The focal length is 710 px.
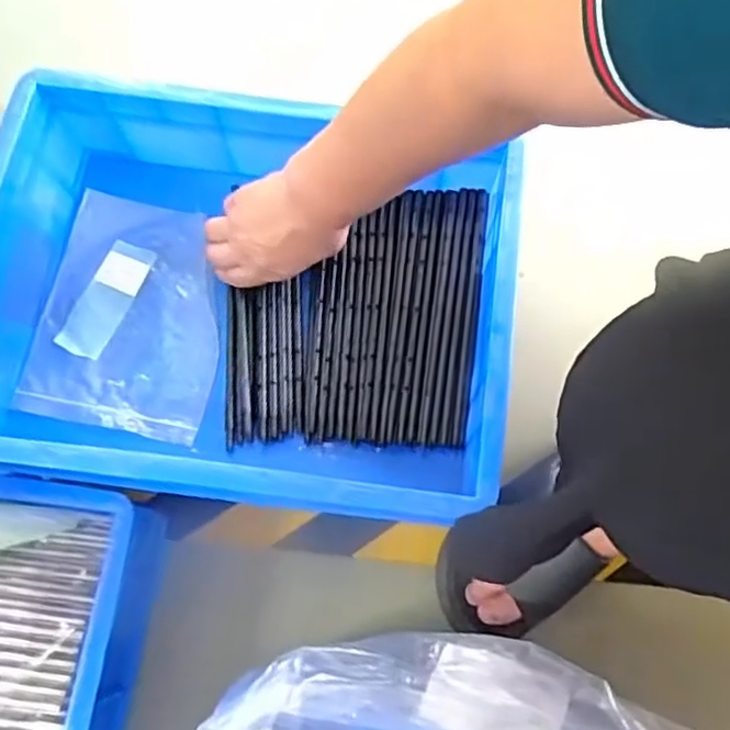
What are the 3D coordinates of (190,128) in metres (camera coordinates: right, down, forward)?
(-0.146, -0.200, 0.598)

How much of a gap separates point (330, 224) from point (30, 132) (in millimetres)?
262

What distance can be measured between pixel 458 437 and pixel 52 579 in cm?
34.2

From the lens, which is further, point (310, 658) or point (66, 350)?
point (66, 350)

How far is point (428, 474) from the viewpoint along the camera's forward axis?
58.0 cm

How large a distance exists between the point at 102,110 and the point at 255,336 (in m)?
0.23

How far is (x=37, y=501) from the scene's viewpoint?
59.4 cm

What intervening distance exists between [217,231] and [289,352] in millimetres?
115

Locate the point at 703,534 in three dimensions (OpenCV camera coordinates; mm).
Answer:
(138, 69, 283)

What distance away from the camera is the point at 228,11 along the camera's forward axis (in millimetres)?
1195

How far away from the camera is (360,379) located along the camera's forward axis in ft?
1.94

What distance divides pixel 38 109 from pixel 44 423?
25.6 cm

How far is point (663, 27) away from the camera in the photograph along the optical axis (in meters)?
0.22

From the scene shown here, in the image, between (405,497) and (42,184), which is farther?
(42,184)

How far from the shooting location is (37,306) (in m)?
0.61

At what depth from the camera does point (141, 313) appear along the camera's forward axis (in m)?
0.63

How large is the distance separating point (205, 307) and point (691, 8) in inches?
19.07

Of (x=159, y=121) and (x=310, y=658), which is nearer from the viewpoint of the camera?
(x=310, y=658)

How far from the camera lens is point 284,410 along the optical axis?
593mm

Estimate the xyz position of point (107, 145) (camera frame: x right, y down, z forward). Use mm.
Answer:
(-233, -201, 652)

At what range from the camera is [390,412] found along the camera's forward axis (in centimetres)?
57.9
